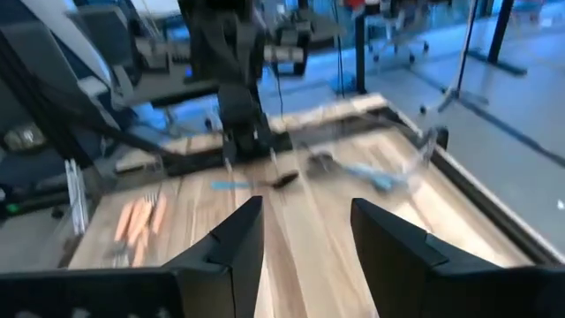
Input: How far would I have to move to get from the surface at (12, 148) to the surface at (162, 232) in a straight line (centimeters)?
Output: It comes to 163.5 centimeters.
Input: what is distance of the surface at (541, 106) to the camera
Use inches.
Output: I'd estimate 85.3 inches.
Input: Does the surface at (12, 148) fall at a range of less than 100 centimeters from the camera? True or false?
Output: False.
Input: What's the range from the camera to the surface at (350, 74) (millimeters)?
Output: Depth: 3063 millimeters.
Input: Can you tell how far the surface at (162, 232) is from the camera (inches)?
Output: 21.5 inches from the camera.
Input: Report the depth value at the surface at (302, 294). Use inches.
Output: It's about 16.0 inches away.
